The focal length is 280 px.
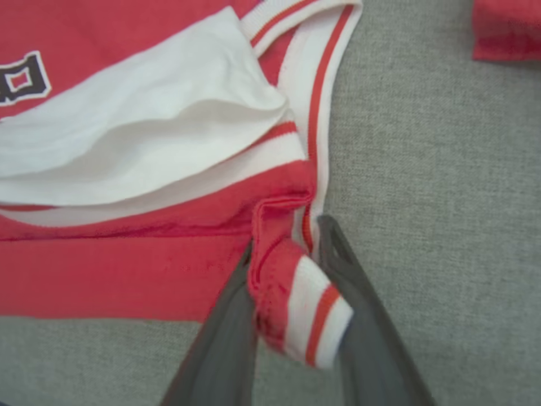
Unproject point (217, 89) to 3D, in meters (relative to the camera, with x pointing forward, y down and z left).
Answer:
(0.100, -0.041, 0.019)

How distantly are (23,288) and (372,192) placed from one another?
149 millimetres

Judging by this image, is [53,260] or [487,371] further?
[53,260]

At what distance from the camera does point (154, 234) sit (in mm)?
113

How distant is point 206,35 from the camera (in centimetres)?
11.2

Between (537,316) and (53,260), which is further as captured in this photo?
(53,260)

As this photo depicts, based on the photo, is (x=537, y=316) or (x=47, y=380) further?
(x=47, y=380)

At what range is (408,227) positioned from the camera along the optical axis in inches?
3.91

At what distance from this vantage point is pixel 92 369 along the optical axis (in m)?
0.120

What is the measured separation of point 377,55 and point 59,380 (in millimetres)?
195

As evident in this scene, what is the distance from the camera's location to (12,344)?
0.128 metres

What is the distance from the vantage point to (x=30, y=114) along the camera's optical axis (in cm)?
12.7

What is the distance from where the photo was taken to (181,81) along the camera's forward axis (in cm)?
10.6

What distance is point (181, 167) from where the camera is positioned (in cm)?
10.6

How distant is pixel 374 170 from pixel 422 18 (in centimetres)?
6.7

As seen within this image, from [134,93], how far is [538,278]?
165 mm

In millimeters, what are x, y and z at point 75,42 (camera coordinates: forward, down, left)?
(130, -75, 91)

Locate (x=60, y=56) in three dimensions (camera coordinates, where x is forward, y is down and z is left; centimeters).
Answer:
(13.1, -6.9, 9.9)

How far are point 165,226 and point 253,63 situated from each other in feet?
0.236

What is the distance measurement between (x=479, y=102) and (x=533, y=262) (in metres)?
0.062

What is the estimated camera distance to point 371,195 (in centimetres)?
10.3
